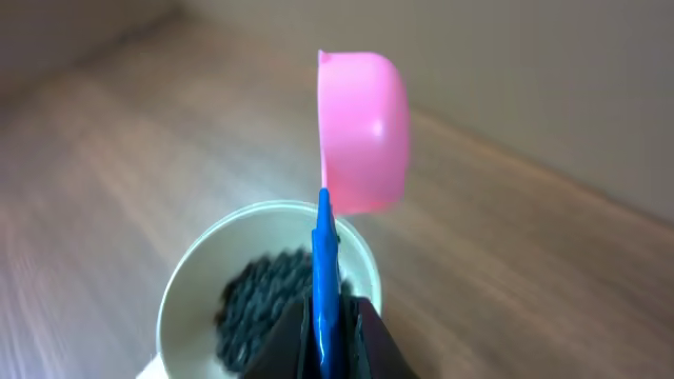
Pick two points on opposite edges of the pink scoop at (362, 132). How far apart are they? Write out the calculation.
Real span ≈ 3.4 cm
Endpoints: (320, 132), (408, 132)
Span in pixels = 408 - 320 = 88 px
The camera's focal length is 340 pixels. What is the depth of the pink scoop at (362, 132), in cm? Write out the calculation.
Distance = focal length × real span / span in pixels = 340 × 3.4 / 88 = 13.1 cm
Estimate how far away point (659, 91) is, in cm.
28.1
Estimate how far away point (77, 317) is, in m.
0.376
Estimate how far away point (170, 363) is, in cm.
23.9
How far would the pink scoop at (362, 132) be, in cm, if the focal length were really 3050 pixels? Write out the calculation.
Distance = focal length × real span / span in pixels = 3050 × 3.4 / 88 = 117.8 cm
